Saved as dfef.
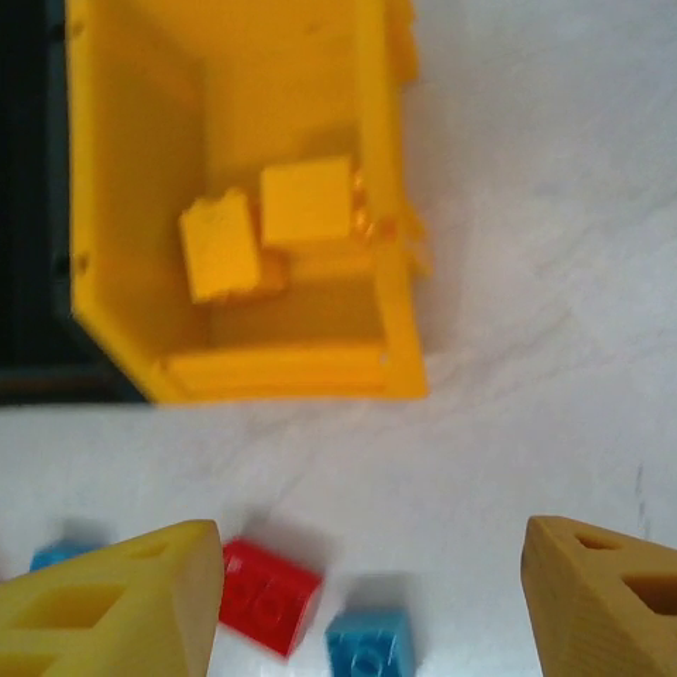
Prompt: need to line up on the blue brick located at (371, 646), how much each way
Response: 0.2 cm to the right / 14.3 cm down

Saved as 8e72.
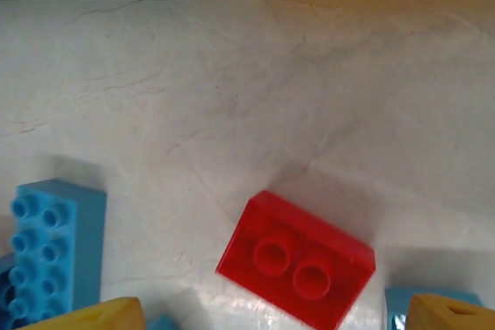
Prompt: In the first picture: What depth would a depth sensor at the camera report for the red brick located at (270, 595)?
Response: 24.0 cm

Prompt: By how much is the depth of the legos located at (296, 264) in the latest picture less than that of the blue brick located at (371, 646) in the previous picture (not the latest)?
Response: 10.7 cm

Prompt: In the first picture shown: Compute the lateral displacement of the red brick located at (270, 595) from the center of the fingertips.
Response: 4.2 cm to the left

